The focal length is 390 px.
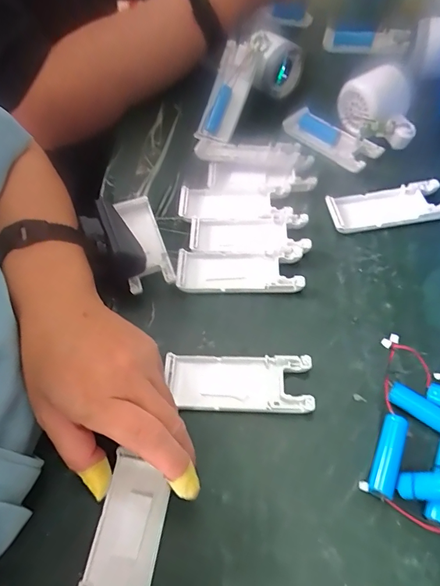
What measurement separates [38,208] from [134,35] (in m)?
0.249

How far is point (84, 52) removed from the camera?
42.5cm

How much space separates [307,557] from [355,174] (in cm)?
32.7

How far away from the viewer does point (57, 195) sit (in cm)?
34.6

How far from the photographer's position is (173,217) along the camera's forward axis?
37.0cm

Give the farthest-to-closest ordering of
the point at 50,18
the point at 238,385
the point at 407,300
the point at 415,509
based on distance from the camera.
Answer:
1. the point at 50,18
2. the point at 407,300
3. the point at 238,385
4. the point at 415,509

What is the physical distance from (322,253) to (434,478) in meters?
0.188

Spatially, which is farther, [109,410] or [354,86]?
[354,86]

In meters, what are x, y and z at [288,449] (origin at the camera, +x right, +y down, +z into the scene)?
(0.046, 0.105, 0.260)

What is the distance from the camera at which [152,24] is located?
1.440 feet

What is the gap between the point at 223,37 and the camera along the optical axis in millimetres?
462

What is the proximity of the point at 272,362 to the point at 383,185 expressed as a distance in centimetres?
20.8

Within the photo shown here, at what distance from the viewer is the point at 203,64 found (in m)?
0.480

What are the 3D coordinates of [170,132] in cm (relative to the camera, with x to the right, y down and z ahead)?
(-5.7, -18.4, 44.5)

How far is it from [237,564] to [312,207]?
28.6cm

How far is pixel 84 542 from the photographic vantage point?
0.247 metres

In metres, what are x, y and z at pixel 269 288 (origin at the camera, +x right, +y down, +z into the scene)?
(0.041, -0.004, 0.320)

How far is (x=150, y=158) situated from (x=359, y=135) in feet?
0.731

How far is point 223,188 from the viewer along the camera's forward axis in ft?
1.275

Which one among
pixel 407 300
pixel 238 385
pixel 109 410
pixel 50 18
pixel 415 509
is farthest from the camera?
pixel 50 18

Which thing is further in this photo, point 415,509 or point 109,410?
point 415,509

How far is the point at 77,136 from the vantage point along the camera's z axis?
0.439 metres
